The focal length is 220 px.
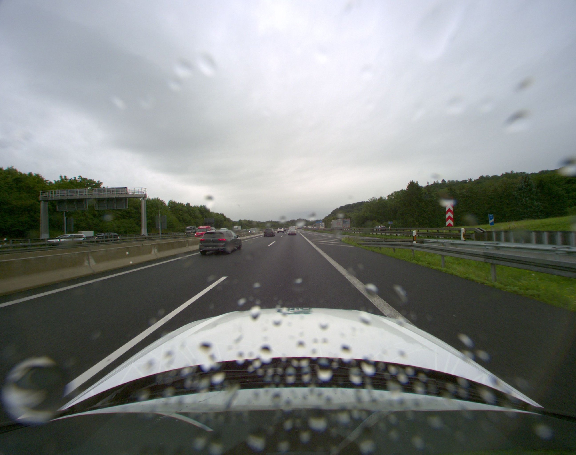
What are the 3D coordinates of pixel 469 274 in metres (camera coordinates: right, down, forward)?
(5.26, 1.42, 6.39)

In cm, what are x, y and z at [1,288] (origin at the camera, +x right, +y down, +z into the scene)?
(-697, 148, 517)

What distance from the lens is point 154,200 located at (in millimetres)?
65137

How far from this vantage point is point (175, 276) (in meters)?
6.90

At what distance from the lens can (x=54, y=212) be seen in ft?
140

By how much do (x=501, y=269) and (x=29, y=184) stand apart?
62.4m

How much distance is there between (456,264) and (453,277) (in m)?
2.26

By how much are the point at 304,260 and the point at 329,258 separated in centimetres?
134

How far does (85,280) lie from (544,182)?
99.5 m

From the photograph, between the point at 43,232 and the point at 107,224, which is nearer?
the point at 43,232

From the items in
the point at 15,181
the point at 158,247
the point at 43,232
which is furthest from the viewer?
the point at 15,181

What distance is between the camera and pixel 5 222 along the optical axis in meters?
32.4

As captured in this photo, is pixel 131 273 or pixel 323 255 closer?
pixel 131 273

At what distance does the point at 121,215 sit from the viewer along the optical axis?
190 feet

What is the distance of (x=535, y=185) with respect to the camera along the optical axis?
63.9 m

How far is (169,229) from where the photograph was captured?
77.2m

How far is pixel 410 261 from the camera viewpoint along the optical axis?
9490 mm

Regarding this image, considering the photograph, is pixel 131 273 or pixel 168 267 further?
pixel 168 267

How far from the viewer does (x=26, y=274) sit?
5.75 metres

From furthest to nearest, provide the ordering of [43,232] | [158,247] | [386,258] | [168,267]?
[43,232] > [158,247] > [386,258] > [168,267]

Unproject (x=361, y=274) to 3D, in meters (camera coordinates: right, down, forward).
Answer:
(2.23, 1.51, 6.93)

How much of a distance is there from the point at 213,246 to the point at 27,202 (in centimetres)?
4405

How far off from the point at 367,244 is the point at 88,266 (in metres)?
15.5
